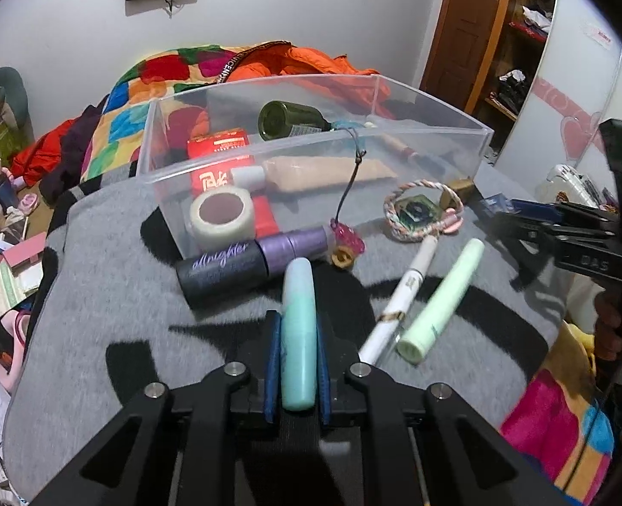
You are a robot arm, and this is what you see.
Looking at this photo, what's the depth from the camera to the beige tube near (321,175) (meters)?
It's roughly 0.130 m from the lens.
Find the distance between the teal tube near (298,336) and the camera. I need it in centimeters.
Depth: 10.1 cm.
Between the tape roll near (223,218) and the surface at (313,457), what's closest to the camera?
The surface at (313,457), it seems.
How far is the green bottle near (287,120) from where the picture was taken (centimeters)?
About 20.5 cm from the camera.
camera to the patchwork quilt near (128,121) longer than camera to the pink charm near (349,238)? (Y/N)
Y
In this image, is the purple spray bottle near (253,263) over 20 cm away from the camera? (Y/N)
N
